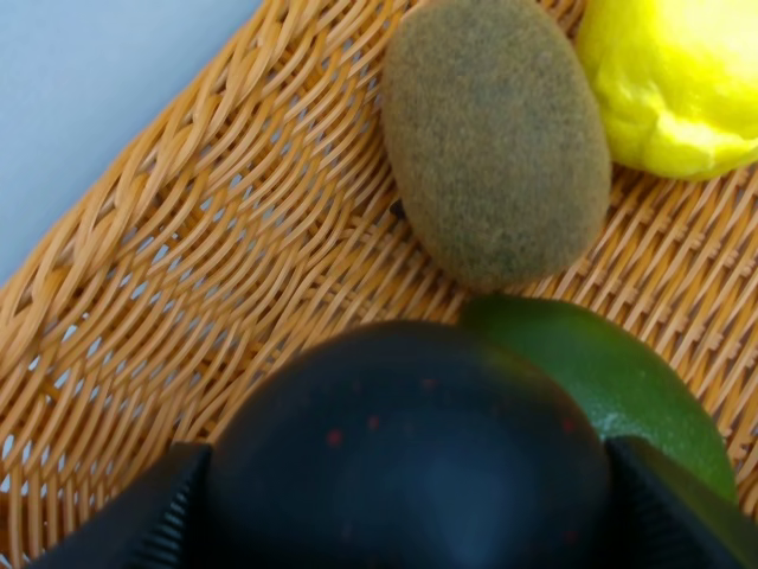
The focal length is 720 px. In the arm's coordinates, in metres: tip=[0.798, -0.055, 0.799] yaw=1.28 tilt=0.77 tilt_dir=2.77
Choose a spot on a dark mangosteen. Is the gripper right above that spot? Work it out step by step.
Dark mangosteen: pixel (409, 445)
Where the gripper would land: (404, 464)
Offset right in the image: about -0.004 m
Offset up in the image: about -0.003 m
Image right, in the arm's axes = (cos(yaw), sin(yaw)) = (cos(1.28), sin(1.28)) = (0.287, 0.958)
Image up, in the arm's axes = (-sin(yaw), cos(yaw)) = (-0.958, 0.287)
Move = offset right * image right + offset up * image up = -0.004 * (0.287, 0.958) + (-0.003) * (-0.958, 0.287) = (0.002, -0.005) m
New position = tip + move = (0.798, -0.055) + (0.002, -0.005) = (0.800, -0.060) m
Distance to move = sqrt(0.002^2 + (-0.005)^2) = 0.005 m
Lined up (within 0.02 m)? 0.005 < 0.02, so yes
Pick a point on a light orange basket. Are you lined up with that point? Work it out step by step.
Light orange basket: pixel (179, 298)
Where the gripper would land: (404, 464)
Offset right in the image: about -0.052 m
Offset up in the image: about 0.047 m
Image right, in the arm's axes = (cos(yaw), sin(yaw)) = (cos(1.28), sin(1.28)) = (0.287, 0.958)
Image up, in the arm's axes = (-sin(yaw), cos(yaw)) = (-0.958, 0.287)
Move = offset right * image right + offset up * image up = -0.052 * (0.287, 0.958) + 0.047 * (-0.958, 0.287) = (-0.060, -0.036) m
New position = tip + move = (0.798, -0.055) + (-0.060, -0.036) = (0.738, -0.091) m
Distance to move = sqrt((-0.060)^2 + (-0.036)^2) = 0.070 m
Lined up (within 0.02 m)? 0.070 >= 0.02, so no
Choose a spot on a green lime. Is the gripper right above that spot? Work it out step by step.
Green lime: pixel (616, 379)
Where the gripper would land: (404, 464)
Offset right in the image: about 0.043 m
Offset up in the image: about 0.017 m
Image right, in the arm's axes = (cos(yaw), sin(yaw)) = (cos(1.28), sin(1.28)) = (0.287, 0.958)
Image up, in the arm's axes = (-sin(yaw), cos(yaw)) = (-0.958, 0.287)
Move = offset right * image right + offset up * image up = 0.043 * (0.287, 0.958) + 0.017 * (-0.958, 0.287) = (-0.004, 0.046) m
New position = tip + move = (0.798, -0.055) + (-0.004, 0.046) = (0.794, -0.009) m
Distance to move = sqrt((-0.004)^2 + 0.046^2) = 0.046 m
Lined up (within 0.02 m)? 0.046 >= 0.02, so no
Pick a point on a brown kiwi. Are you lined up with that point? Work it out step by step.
Brown kiwi: pixel (496, 135)
Where the gripper would land: (404, 464)
Offset right in the image: about 0.024 m
Offset up in the image: about 0.075 m
Image right, in the arm's axes = (cos(yaw), sin(yaw)) = (cos(1.28), sin(1.28)) = (0.287, 0.958)
Image up, in the arm's axes = (-sin(yaw), cos(yaw)) = (-0.958, 0.287)
Move = offset right * image right + offset up * image up = 0.024 * (0.287, 0.958) + 0.075 * (-0.958, 0.287) = (-0.065, 0.045) m
New position = tip + move = (0.798, -0.055) + (-0.065, 0.045) = (0.733, -0.010) m
Distance to move = sqrt((-0.065)^2 + 0.045^2) = 0.079 m
Lined up (within 0.02 m)? 0.079 >= 0.02, so no
